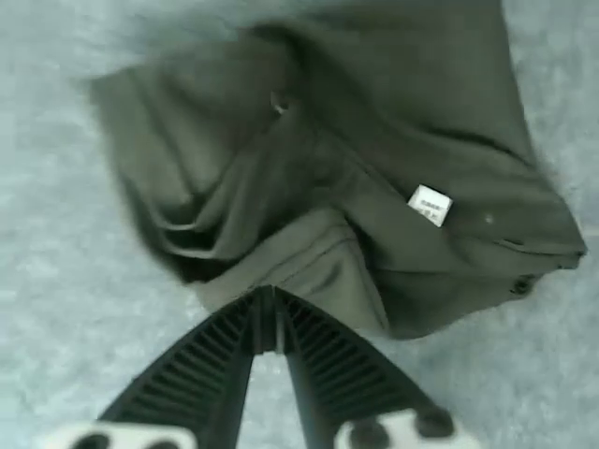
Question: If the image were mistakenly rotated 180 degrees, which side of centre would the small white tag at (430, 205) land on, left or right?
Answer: left

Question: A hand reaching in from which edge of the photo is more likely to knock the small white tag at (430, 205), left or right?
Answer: right

